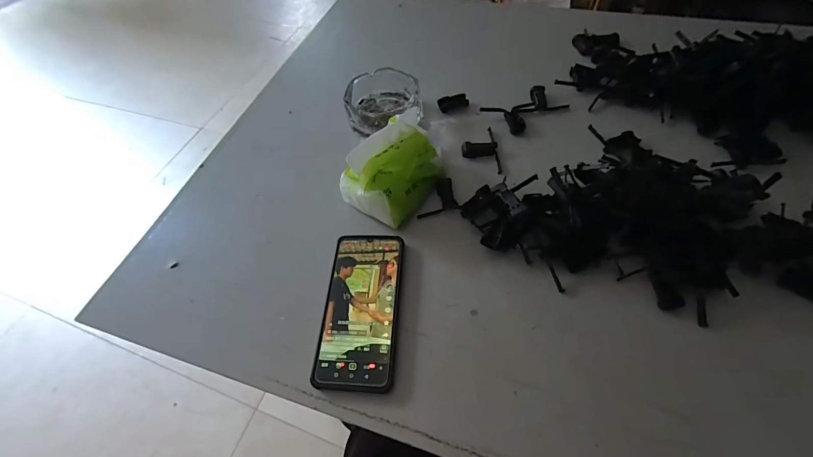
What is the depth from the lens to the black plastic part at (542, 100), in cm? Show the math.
Opposite edges: (512, 108), (569, 105)
Actual size across the line of sight ≈ 8.8 cm
Apparent size = √((569 − 512)² + (108 − 105)²) = 57 px
Focal length ≈ 350 px
Distance from the camera = focal length × actual size / apparent size = 350 × 8.8 / 57 = 54.0 cm
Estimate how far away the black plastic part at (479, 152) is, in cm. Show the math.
Opposite edges: (462, 144), (501, 173)
Actual size across the line of sight ≈ 6.8 cm
Apparent size = √((501 − 462)² + (173 − 144)²) = 49 px
Distance from the camera = focal length × actual size / apparent size = 350 × 6.8 / 49 = 48.6 cm
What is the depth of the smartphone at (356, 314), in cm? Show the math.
Opposite edges: (363, 235), (351, 390)
Actual size across the line of sight ≈ 17.0 cm
Apparent size = √((363 − 351)² + (390 − 235)²) = 155 px
Distance from the camera = focal length × actual size / apparent size = 350 × 17.0 / 155 = 38.4 cm
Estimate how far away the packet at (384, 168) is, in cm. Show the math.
Opposite edges: (348, 204), (425, 131)
Actual size across the line of sight ≈ 13.0 cm
Apparent size = √((425 − 348)² + (204 − 131)²) = 106 px
Distance from the camera = focal length × actual size / apparent size = 350 × 13.0 / 106 = 42.9 cm
